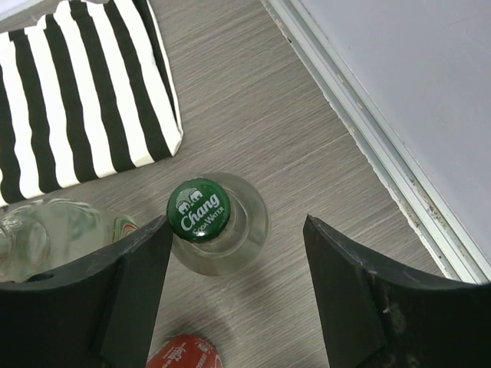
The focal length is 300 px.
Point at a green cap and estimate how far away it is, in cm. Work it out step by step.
Pixel: (198, 205)
Edges: (169, 221), (228, 198)
Span in pixels = sqrt((228 - 169)^2 + (221 - 198)^2) = 63 px
Actual span ≈ 2.5 cm
Distance from the camera = focal length * actual span / span in pixels = 300 * 2.5 / 63 = 11.9 cm
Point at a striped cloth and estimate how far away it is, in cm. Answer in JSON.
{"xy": [89, 110], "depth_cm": 30.9}
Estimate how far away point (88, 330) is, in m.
0.072
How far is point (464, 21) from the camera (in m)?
0.199
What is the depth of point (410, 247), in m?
0.272
